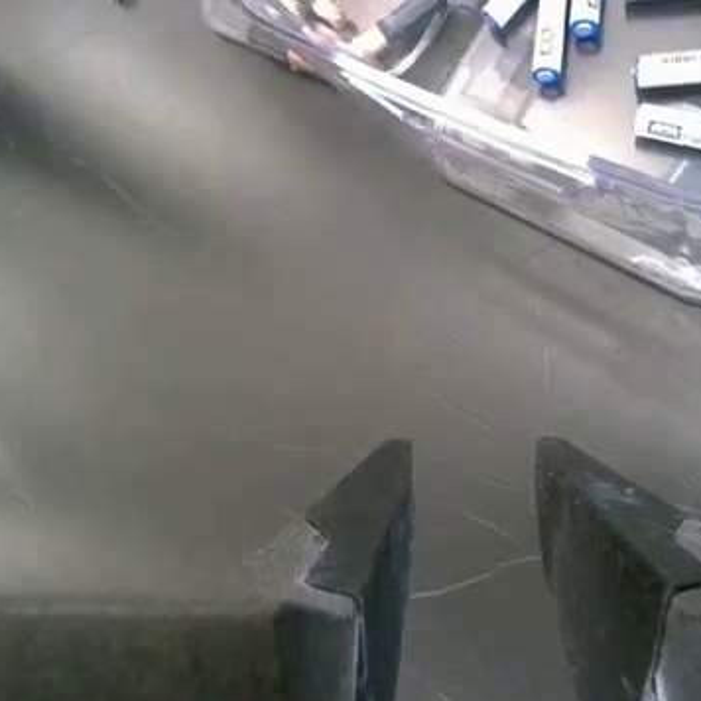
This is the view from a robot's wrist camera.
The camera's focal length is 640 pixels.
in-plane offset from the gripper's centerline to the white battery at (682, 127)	3.1 inches to the right / 2.1 inches up.
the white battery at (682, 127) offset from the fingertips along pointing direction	5.0 inches.
